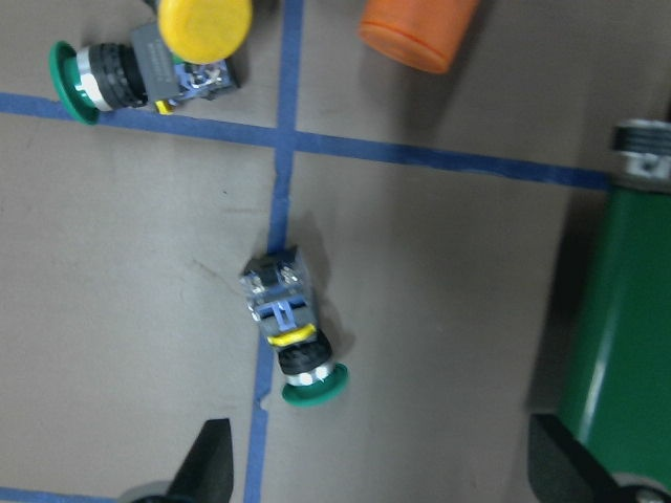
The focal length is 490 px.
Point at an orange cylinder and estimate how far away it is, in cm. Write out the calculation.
Location: (420, 34)
Edges: (360, 36), (463, 36)
Size in pixels = 463 - 360 = 103 px
Real size ~ 4.7 cm
Depth = focal length * real size / size in pixels = 490 * 4.7 / 103 = 22.4 cm
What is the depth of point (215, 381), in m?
0.289
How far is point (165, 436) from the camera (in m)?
0.296
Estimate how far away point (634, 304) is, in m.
0.205
